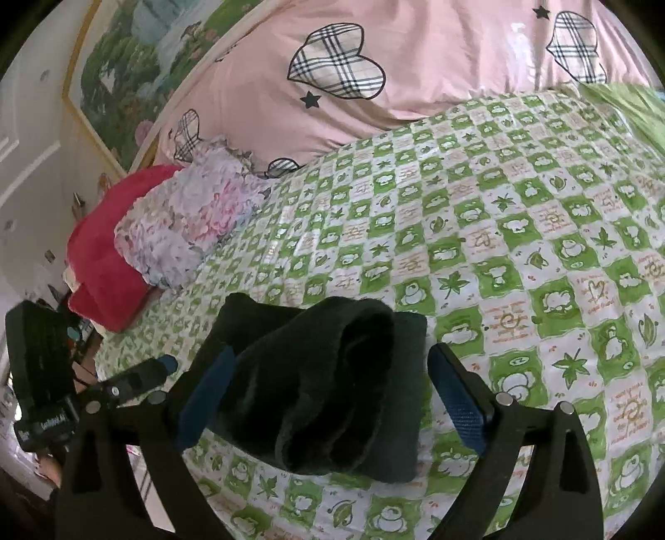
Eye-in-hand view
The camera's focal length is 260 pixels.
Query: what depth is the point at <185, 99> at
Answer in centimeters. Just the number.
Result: 57.3
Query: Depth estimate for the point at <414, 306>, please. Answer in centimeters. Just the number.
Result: 21.7
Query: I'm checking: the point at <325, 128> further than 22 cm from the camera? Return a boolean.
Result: True
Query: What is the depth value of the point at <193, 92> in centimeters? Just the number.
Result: 54.1
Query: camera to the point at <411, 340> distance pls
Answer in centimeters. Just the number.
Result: 16.3
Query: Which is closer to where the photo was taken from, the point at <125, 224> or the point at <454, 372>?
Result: point at <454, 372>
